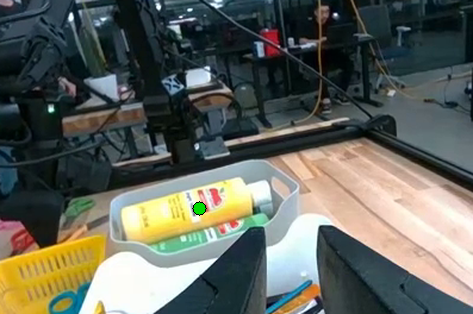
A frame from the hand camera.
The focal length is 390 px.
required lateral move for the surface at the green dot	Left.
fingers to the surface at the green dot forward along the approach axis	27.7cm.
